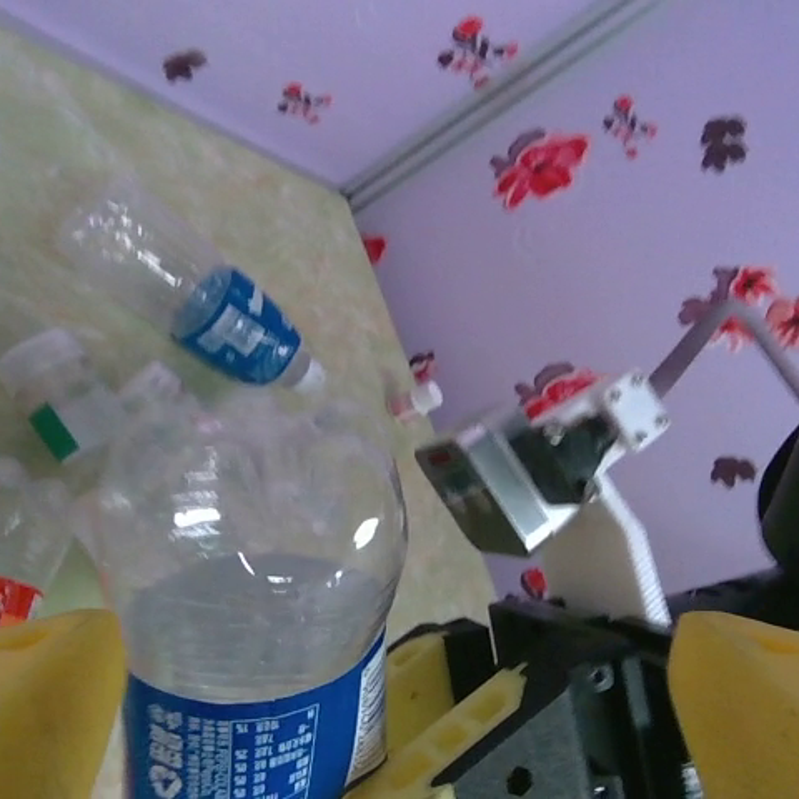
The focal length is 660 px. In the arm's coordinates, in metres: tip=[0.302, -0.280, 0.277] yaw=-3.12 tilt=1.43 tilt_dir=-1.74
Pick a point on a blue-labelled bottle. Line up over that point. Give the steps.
Blue-labelled bottle: pixel (130, 245)
Spot straight below the gripper: (162, 690)
Gap right in the image ≈ 0.001 m
Gap up in the image ≈ 0.362 m
Image right, in the arm's axes = (cos(yaw), sin(yaw)) = (cos(-3.12), sin(-3.12)) = (-1.000, -0.022)
Image up, in the arm's axes = (-sin(yaw), cos(yaw)) = (0.022, -1.000)
Move = gap right × image right + gap up × image up = 0.001 × (-1.000, -0.022) + 0.362 × (0.022, -1.000) = (0.007, -0.362) m
New position = tip + move = (0.302, -0.280) + (0.007, -0.362) = (0.309, -0.642) m
Length of the move = √(0.007² + (-0.362)²) = 0.362 m
Lined up to begin with (within 0.02 m)? 0.362 ≥ 0.02, so no
